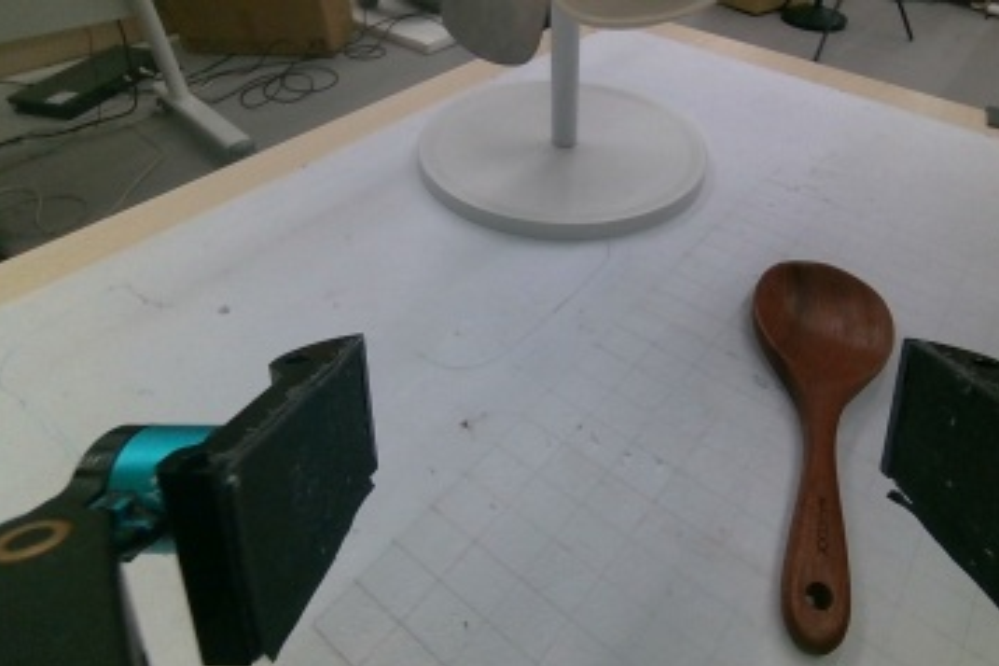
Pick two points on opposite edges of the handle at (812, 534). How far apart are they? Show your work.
Real size: about 2.0 cm
Endpoints: (790, 534), (843, 534)
Apparent size = 843 - 790 = 53 px
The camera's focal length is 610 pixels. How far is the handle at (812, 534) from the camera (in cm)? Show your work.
Distance from the camera = focal length * real size / apparent size = 610 * 2.0 / 53 = 23.0 cm
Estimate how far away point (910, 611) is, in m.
0.225
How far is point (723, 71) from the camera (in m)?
0.580
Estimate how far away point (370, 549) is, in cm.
23.4
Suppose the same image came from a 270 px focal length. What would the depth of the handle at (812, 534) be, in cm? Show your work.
Distance from the camera = focal length * real size / apparent size = 270 * 2.0 / 53 = 10.2 cm
